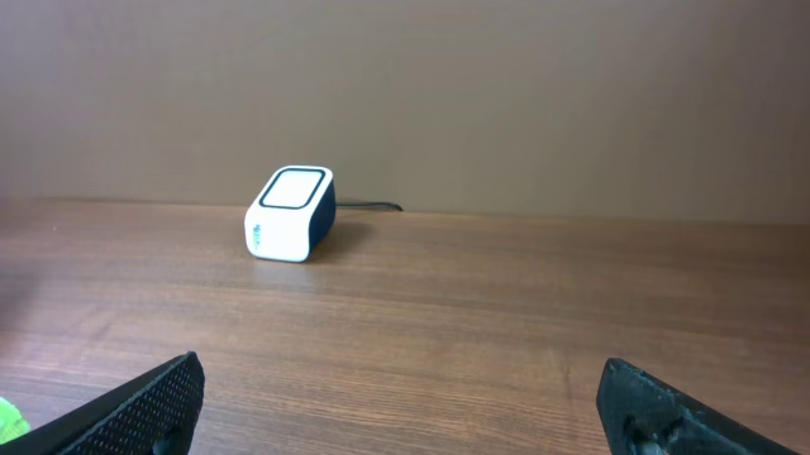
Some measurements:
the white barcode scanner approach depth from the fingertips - 388 millimeters.
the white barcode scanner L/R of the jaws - Left.
